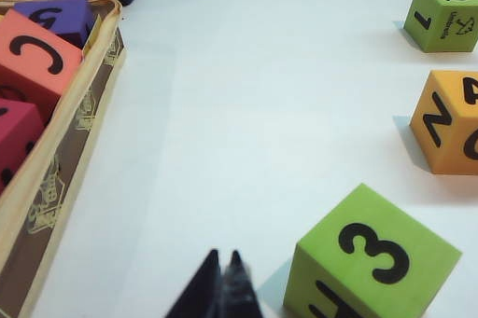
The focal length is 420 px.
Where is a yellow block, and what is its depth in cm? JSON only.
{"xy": [473, 120], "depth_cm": 25.5}
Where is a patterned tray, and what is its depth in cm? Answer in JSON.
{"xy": [41, 181], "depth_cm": 19.5}
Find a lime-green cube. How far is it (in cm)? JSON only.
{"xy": [370, 265], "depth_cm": 17.0}
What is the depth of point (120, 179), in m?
0.26
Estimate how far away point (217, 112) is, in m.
0.32
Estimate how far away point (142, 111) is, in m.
0.31
